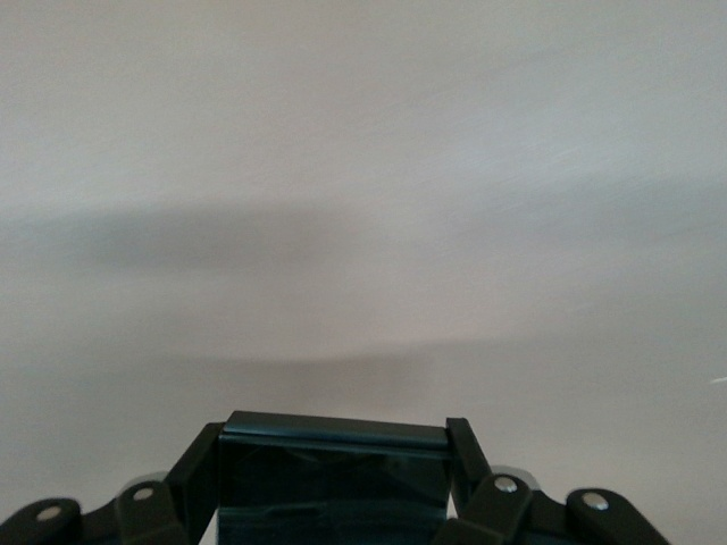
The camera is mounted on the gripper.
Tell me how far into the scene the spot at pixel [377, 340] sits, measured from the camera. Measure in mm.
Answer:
~229 millimeters.
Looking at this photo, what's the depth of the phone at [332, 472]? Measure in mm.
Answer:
~135 millimeters.
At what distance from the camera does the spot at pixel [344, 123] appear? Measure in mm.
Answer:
~211 millimeters.
